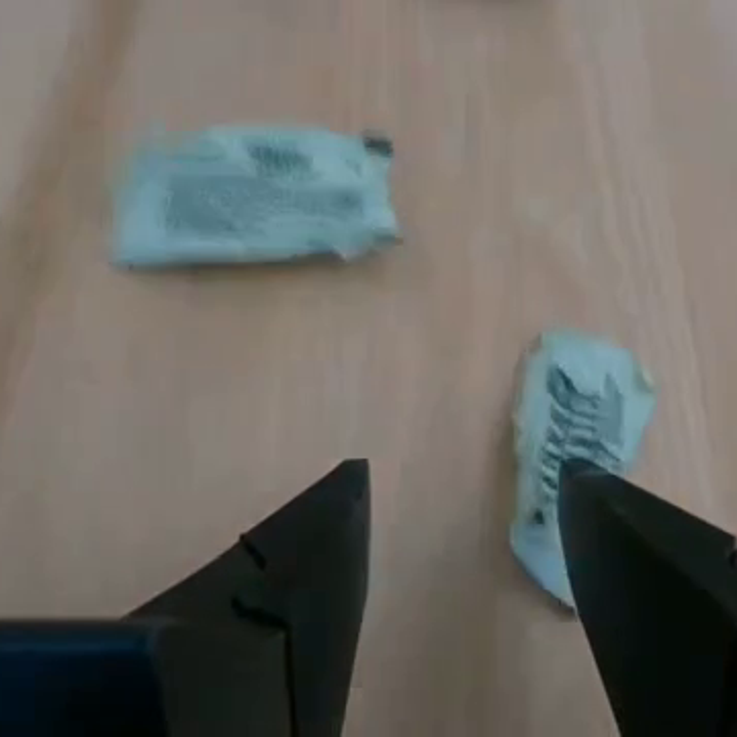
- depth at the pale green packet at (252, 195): 5.2 in
